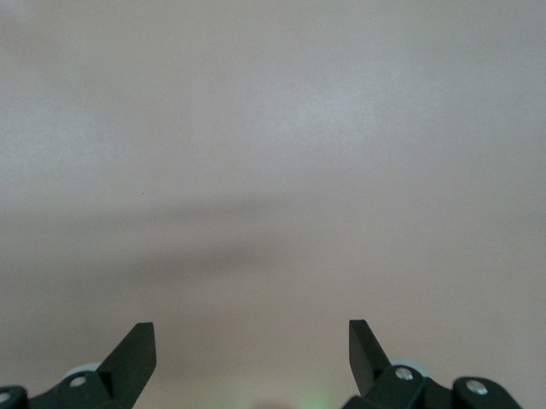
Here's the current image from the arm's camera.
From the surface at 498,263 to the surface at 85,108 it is eighty-three centimetres.
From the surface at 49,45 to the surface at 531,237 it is ninety-five centimetres.
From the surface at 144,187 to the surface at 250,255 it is twenty-four centimetres.
